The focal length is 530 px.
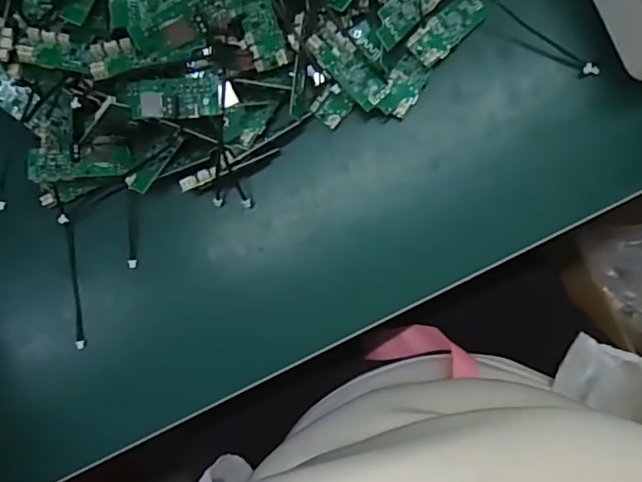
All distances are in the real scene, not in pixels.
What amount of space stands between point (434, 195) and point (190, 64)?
0.596 feet

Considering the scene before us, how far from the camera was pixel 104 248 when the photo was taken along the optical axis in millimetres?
379

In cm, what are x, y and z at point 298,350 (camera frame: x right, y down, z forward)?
(-1.6, 7.6, 37.3)

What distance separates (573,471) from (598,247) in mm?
536

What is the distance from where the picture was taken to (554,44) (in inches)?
14.31

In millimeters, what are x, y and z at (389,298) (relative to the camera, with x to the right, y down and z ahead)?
(48, 40, 370)

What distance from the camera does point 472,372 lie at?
16.43 inches

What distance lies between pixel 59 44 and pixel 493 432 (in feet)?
1.123

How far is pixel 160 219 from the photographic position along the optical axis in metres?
0.376

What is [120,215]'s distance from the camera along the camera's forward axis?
14.85 inches

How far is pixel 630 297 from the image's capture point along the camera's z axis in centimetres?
65.9

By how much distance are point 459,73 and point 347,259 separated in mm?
149

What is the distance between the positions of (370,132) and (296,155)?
5.5 centimetres

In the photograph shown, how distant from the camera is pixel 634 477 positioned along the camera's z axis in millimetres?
230

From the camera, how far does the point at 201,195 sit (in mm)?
371

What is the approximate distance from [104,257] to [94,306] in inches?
1.41

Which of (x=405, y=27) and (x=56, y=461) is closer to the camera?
(x=405, y=27)

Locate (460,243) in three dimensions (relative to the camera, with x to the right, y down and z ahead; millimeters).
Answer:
(96, 2, 366)

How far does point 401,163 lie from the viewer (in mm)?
367
